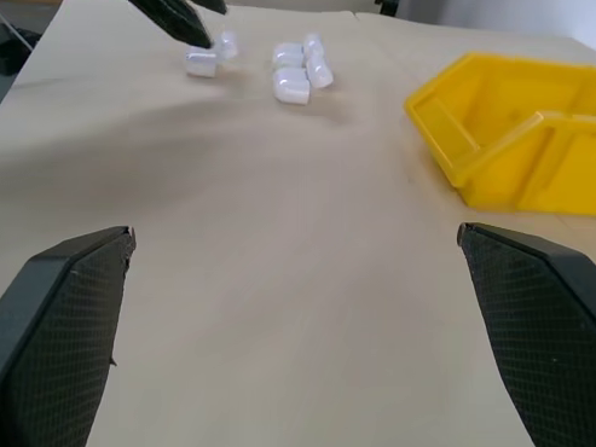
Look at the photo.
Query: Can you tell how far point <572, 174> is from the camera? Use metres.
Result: 0.332
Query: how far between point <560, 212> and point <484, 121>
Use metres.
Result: 0.110
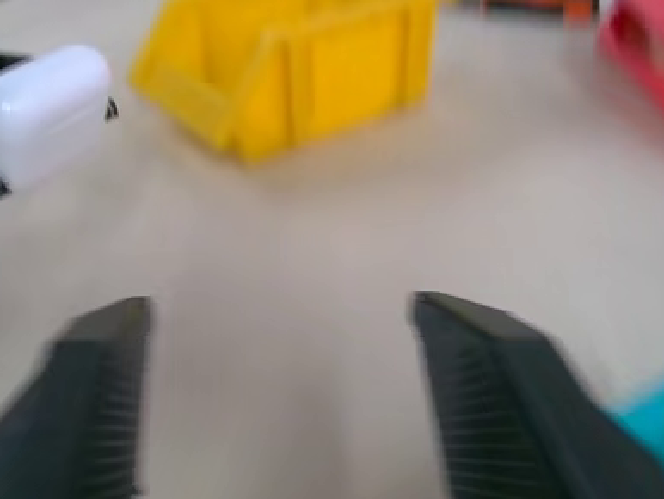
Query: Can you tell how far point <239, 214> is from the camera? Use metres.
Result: 0.368
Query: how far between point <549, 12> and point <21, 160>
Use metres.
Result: 0.527
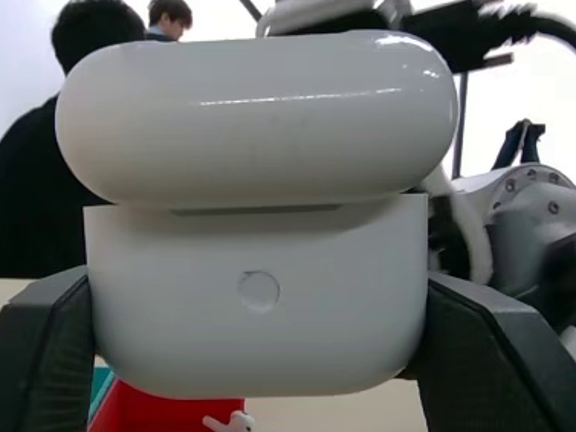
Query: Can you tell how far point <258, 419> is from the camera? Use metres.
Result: 0.413
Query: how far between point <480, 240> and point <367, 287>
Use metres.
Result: 0.156
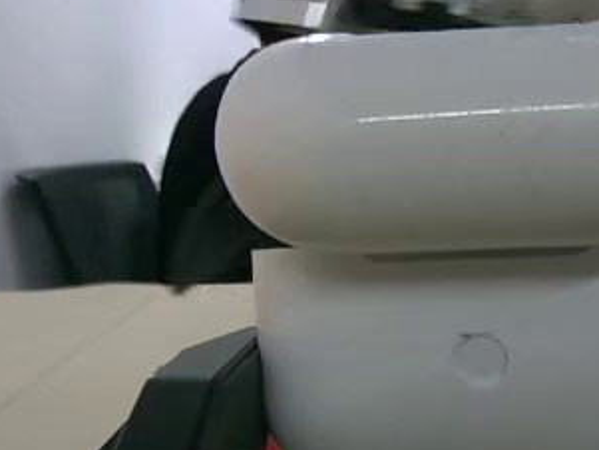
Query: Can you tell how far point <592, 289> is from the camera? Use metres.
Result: 0.080
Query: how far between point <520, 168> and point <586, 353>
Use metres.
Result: 0.022
